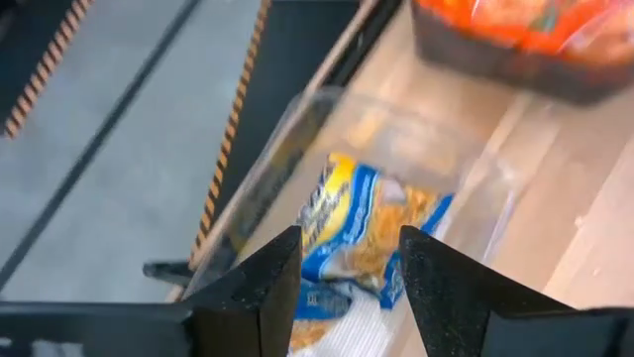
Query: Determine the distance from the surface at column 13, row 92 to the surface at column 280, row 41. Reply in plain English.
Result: Just about 1.47 meters.
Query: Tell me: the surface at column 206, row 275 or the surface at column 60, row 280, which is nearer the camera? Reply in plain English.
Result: The surface at column 206, row 275 is closer to the camera.
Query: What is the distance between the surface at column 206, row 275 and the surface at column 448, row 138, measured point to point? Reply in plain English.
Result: Approximately 0.26 meters.
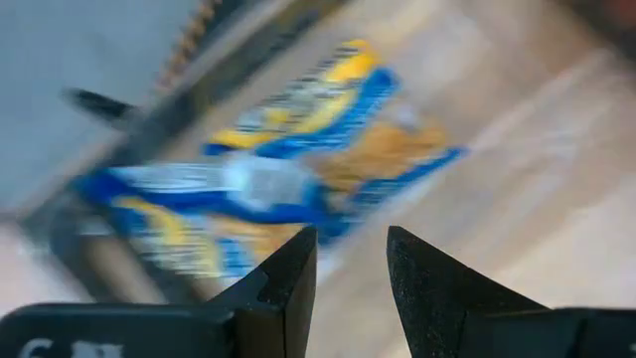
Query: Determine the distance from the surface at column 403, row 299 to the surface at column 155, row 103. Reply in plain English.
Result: Just about 0.23 meters.
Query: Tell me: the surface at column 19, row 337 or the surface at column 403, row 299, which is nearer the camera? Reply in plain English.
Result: The surface at column 19, row 337 is closer to the camera.
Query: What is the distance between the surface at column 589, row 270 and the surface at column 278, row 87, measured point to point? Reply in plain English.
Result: Approximately 0.28 meters.
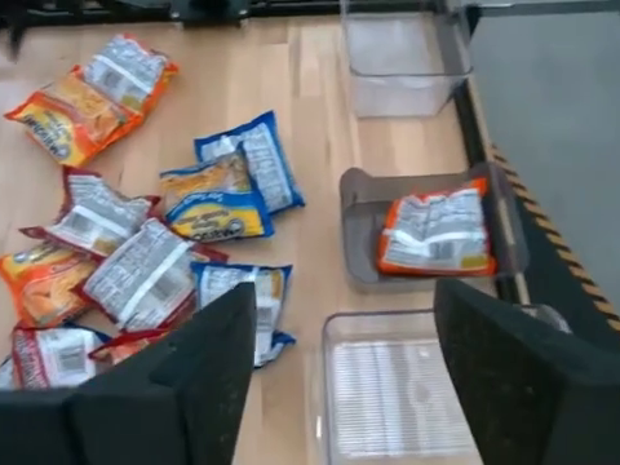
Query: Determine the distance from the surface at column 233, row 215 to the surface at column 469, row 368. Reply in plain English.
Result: Just about 0.43 meters.
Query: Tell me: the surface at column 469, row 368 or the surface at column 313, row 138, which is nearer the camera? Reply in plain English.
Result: The surface at column 469, row 368 is closer to the camera.
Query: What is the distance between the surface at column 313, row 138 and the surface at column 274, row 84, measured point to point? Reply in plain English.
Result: Approximately 0.11 meters.
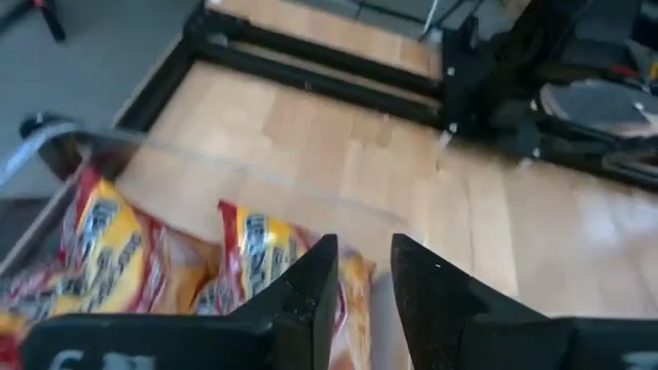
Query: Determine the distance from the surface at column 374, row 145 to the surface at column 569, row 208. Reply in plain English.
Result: Just about 0.24 meters.
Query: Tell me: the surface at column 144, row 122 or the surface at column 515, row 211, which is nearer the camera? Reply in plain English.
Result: The surface at column 144, row 122 is closer to the camera.
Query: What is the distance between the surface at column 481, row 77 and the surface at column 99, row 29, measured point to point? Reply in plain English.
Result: Approximately 1.80 meters.
